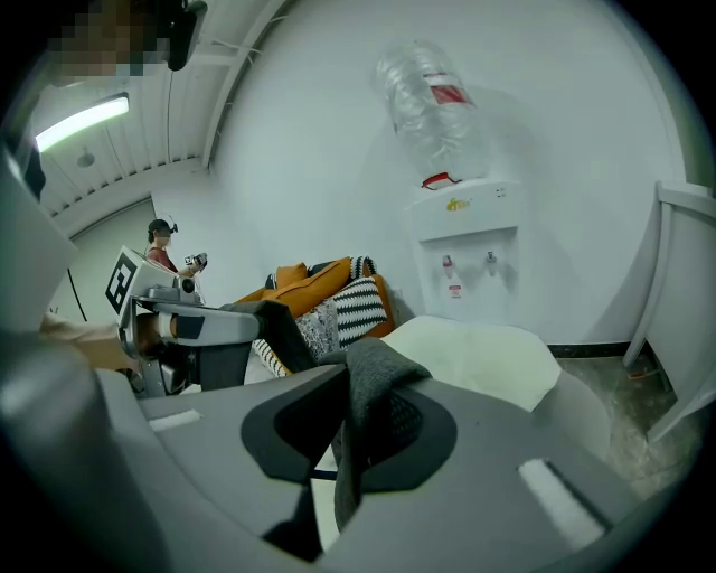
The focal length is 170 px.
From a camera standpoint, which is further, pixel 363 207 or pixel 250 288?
pixel 250 288

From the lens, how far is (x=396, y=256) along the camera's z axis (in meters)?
0.865

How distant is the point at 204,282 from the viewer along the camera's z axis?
204.5 cm

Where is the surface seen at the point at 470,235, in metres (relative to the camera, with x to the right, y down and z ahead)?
(0.276, -0.116, 0.356)

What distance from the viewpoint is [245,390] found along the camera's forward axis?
0.063 metres

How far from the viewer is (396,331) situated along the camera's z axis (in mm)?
503

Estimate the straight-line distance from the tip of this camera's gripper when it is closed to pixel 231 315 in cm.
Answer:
10.9

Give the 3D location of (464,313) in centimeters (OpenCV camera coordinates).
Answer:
(33.8, 9.5, 47.1)

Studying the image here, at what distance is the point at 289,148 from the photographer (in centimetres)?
95.5

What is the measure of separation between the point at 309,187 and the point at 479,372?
1237 mm

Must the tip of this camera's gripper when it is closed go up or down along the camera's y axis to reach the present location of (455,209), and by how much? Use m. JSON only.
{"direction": "up", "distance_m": 0.226}

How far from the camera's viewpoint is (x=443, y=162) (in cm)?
35.3

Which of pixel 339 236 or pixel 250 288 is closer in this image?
pixel 339 236

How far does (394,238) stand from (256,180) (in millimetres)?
1483

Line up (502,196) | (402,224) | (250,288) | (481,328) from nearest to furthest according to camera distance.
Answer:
(502,196)
(481,328)
(402,224)
(250,288)

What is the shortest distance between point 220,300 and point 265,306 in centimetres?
284.6

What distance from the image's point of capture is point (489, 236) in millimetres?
330

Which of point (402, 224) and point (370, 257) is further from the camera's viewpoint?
point (370, 257)

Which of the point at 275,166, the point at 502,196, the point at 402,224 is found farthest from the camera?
the point at 275,166

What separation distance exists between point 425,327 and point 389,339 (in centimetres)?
11.6

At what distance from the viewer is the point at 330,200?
959mm

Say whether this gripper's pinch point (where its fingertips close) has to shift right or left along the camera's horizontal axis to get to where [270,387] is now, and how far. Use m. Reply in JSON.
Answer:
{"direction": "left", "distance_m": 0.035}

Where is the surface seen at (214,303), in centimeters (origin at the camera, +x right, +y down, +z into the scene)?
(-216.8, 31.0, 213.0)

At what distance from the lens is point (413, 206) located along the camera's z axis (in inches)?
16.02

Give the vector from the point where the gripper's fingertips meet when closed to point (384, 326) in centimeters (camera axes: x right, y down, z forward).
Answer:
(16.3, 18.5, 81.4)

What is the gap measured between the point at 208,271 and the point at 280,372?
94.79 inches

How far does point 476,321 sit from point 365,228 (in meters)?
0.695
